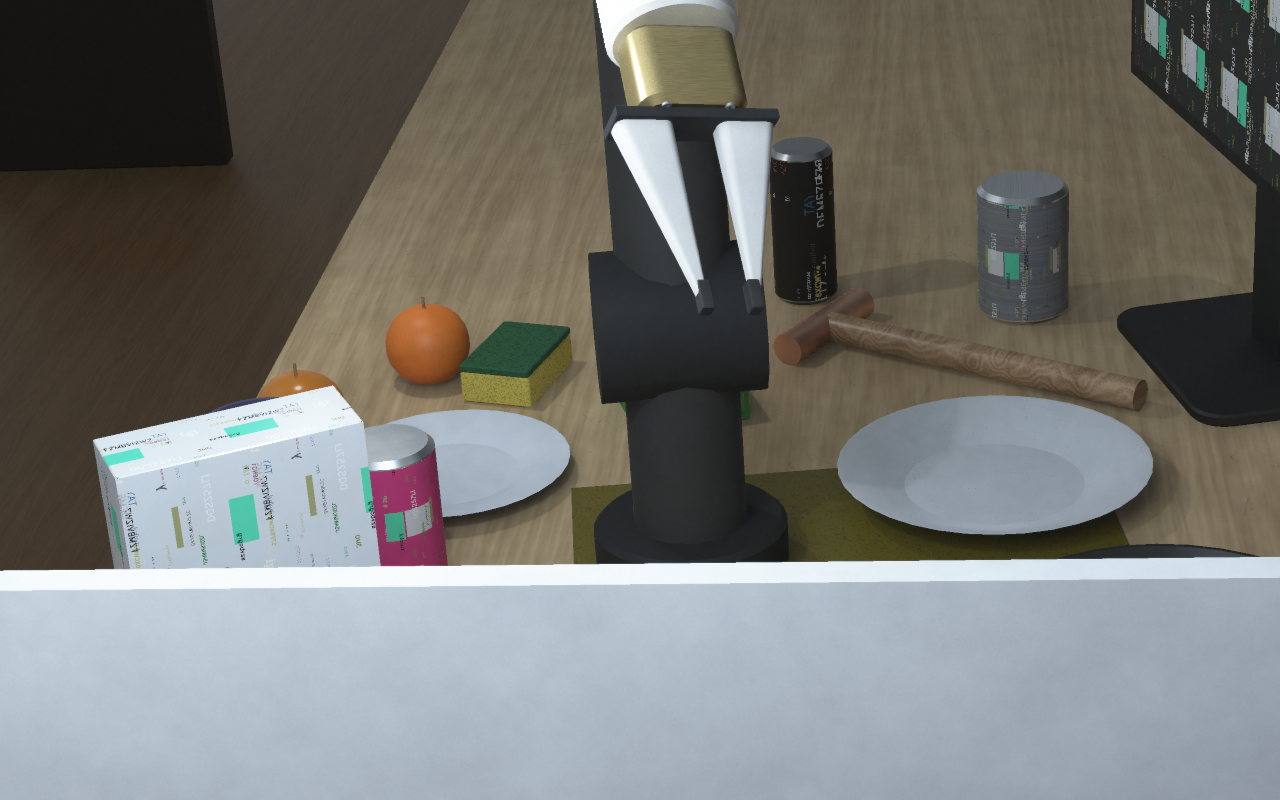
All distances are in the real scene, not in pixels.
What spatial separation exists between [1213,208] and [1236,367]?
0.369 metres

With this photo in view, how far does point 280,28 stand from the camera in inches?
227.82

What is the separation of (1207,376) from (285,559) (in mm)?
803

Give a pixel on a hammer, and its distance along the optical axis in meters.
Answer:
[951,354], 2.104 meters

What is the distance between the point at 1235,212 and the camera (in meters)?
2.389

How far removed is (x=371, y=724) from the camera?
130.1 cm

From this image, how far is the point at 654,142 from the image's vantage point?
1329 mm

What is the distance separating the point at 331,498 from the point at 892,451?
0.529 m

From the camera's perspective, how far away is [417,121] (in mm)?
2770

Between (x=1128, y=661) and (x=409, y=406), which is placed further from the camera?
(x=409, y=406)

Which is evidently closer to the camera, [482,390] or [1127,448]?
[1127,448]

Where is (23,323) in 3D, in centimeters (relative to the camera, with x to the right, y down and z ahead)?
(-100.1, -12.4, 434.9)

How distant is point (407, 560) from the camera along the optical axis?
1783 mm

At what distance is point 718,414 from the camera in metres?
1.776

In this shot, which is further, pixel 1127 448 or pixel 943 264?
pixel 943 264

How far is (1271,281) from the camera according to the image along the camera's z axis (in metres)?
2.064

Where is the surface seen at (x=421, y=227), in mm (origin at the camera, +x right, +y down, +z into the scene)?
(-203, -160, 2489)

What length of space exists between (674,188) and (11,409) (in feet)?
9.475
